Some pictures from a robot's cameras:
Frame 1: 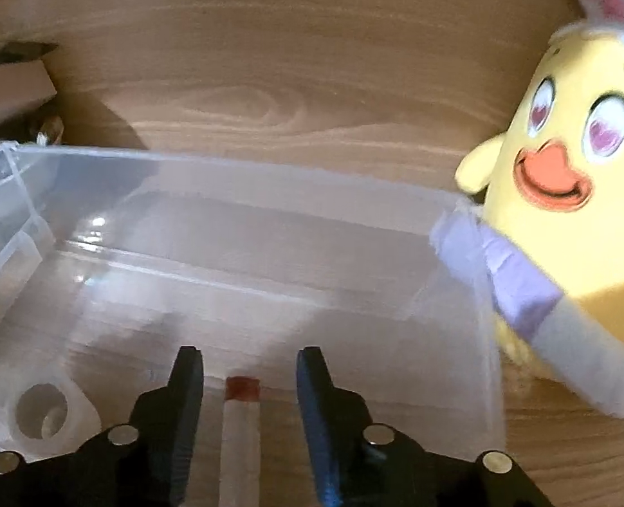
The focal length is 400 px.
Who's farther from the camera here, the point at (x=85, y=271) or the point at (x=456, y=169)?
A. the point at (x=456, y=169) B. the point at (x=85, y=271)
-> A. the point at (x=456, y=169)
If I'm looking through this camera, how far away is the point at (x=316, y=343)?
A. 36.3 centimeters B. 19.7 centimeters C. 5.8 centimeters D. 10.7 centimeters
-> B. 19.7 centimeters
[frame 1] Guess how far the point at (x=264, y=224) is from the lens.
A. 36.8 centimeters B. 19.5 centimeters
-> B. 19.5 centimeters
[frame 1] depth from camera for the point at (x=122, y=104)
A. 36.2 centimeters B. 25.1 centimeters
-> B. 25.1 centimeters
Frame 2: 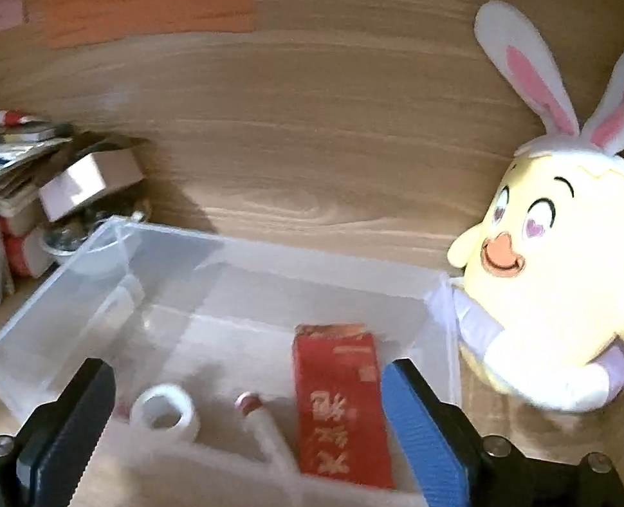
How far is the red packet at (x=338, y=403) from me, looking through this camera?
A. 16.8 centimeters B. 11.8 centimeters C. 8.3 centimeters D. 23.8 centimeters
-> D. 23.8 centimeters
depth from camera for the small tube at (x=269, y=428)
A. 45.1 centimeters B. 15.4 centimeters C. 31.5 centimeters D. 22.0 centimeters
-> D. 22.0 centimeters
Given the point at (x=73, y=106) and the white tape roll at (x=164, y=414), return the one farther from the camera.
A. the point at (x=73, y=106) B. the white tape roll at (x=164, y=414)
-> A. the point at (x=73, y=106)
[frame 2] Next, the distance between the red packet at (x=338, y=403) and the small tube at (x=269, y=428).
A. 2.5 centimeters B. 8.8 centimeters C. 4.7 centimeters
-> C. 4.7 centimeters
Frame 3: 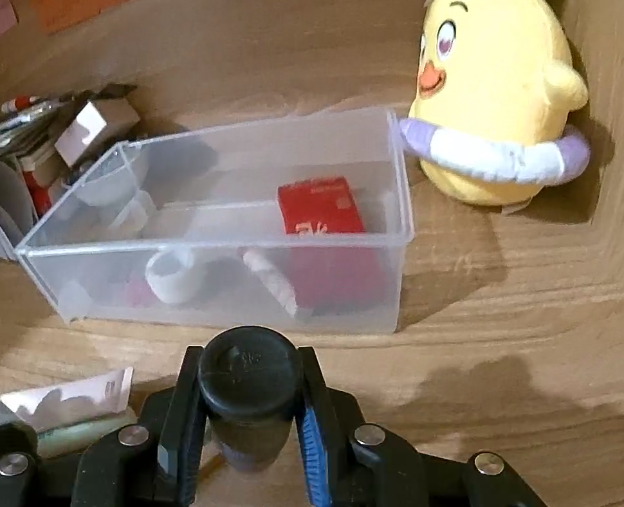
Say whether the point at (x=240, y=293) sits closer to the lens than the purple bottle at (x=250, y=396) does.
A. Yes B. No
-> B. No
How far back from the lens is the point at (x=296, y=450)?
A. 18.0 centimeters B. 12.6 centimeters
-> A. 18.0 centimeters
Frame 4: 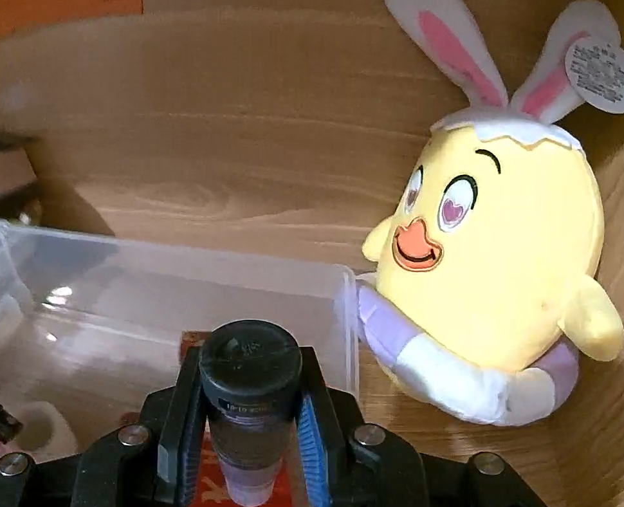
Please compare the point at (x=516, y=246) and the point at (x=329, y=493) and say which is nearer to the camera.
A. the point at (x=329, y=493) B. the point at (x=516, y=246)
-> A. the point at (x=329, y=493)
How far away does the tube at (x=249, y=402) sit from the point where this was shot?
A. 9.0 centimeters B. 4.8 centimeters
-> A. 9.0 centimeters
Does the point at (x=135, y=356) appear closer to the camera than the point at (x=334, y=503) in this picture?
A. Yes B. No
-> B. No
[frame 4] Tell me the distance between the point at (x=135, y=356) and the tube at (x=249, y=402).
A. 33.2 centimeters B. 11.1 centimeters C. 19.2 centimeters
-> C. 19.2 centimeters
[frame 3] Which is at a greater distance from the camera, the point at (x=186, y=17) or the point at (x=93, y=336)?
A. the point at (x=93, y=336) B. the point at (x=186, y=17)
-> B. the point at (x=186, y=17)
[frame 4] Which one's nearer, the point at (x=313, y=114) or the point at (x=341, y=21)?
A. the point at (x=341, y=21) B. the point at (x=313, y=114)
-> A. the point at (x=341, y=21)
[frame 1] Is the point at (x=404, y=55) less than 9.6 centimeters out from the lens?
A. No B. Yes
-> A. No
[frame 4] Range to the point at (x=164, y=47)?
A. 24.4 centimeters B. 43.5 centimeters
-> A. 24.4 centimeters
